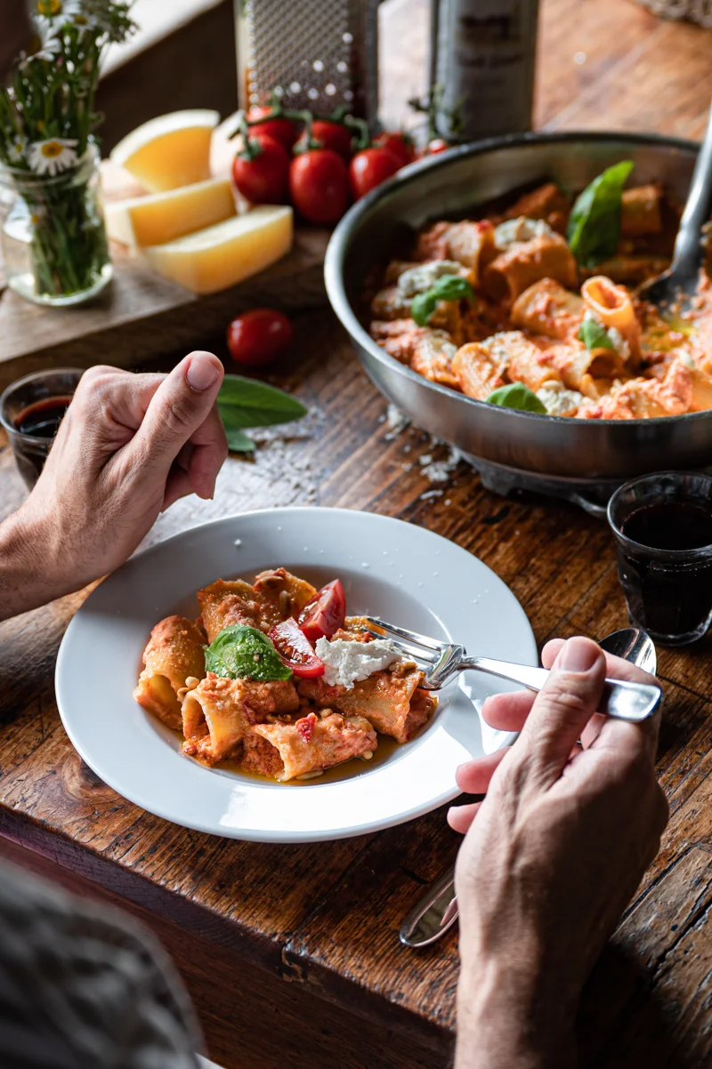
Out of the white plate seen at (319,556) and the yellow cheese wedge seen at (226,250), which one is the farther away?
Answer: The yellow cheese wedge.
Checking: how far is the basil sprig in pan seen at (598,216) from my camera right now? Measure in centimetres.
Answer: 114.8 centimetres.
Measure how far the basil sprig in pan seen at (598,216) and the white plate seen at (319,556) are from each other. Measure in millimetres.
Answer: 359 millimetres.
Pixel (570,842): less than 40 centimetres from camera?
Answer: No.
